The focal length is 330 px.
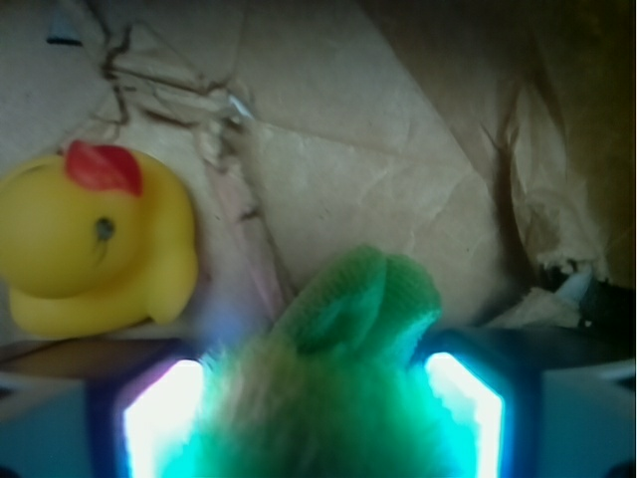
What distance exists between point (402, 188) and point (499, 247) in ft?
0.086

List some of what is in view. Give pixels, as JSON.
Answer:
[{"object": "yellow duck", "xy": [90, 249]}, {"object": "green animal", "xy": [349, 398]}]

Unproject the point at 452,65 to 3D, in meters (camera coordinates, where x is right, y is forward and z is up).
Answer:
(0.033, 0.070, 0.040)

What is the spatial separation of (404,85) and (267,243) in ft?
0.150

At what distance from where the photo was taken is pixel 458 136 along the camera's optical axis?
7.3 centimetres

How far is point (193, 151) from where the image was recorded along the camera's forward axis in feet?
0.213

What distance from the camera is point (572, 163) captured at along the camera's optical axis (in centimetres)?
7.4

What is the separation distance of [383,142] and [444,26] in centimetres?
2.9

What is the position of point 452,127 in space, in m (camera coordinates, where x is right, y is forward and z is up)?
(0.034, 0.073, 0.026)

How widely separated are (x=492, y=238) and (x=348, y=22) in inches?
2.23

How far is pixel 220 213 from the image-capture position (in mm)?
67

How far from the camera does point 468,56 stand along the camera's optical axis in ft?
0.229

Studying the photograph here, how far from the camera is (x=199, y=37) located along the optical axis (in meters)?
0.062

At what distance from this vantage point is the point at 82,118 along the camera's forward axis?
0.061 metres

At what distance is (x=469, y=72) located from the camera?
71mm
